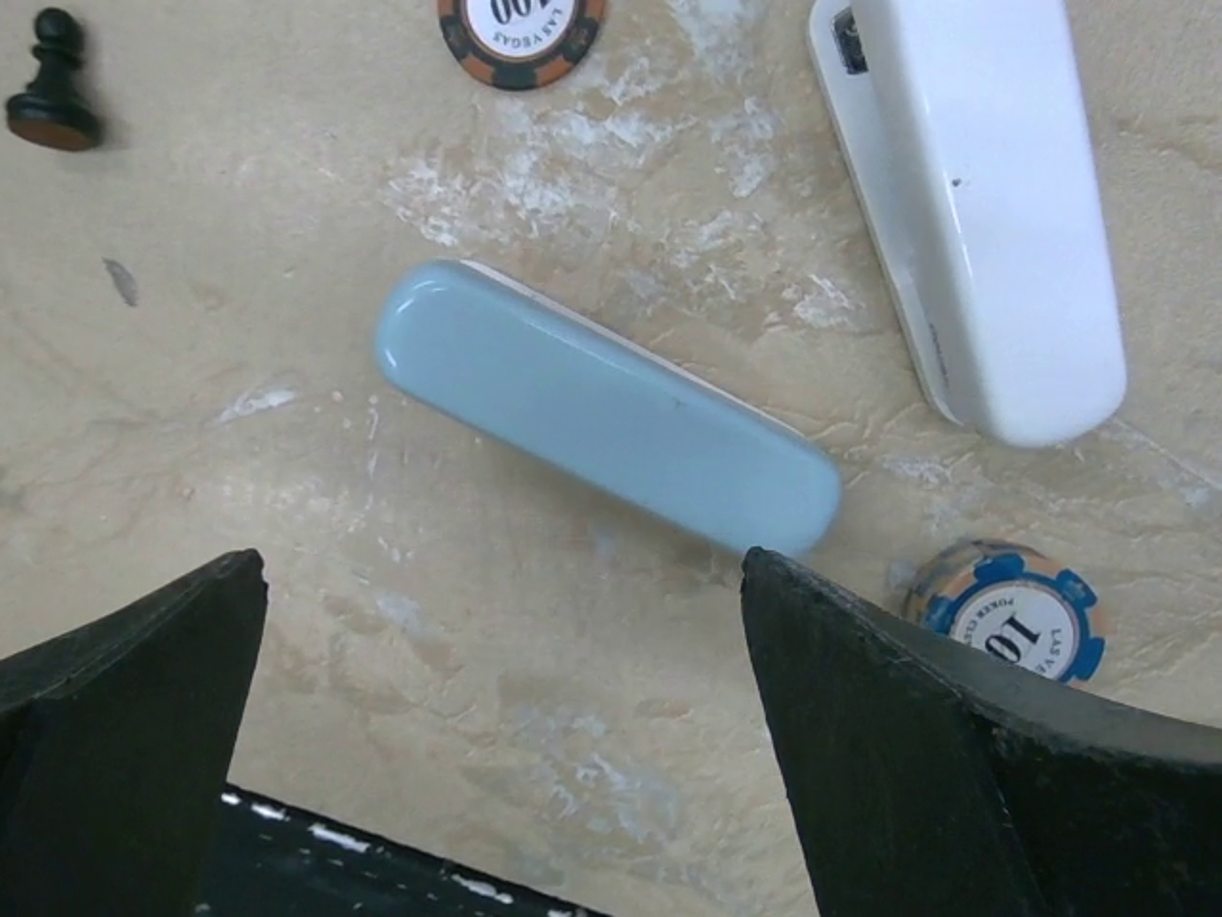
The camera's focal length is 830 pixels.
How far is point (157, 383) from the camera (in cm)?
23.3
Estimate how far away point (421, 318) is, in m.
0.162
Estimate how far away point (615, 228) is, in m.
0.204
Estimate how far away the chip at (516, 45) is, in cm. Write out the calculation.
Actual size ≈ 3.4 cm
Endpoints: (449, 45), (590, 45)
Size in pixels = 590 − 449 = 141 px
Depth = focal length × actual size / size in pixels = 830 × 3.4 / 141 = 20.0 cm
